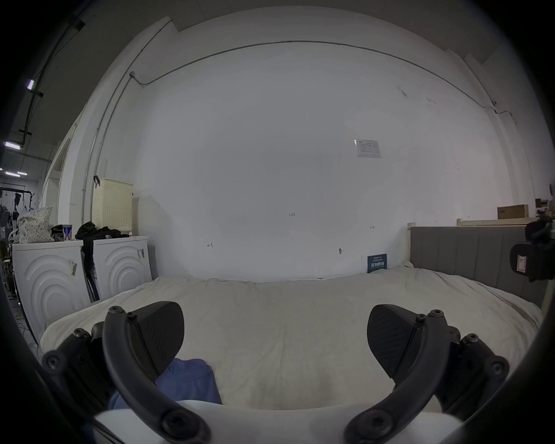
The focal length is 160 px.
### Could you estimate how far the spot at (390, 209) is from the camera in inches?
43.4 inches

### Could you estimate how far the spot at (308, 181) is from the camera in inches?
45.7 inches

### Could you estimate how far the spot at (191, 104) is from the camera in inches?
49.9 inches

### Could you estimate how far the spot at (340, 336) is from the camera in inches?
17.1 inches

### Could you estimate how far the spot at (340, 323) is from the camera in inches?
20.0 inches

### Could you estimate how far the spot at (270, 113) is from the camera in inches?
47.0 inches

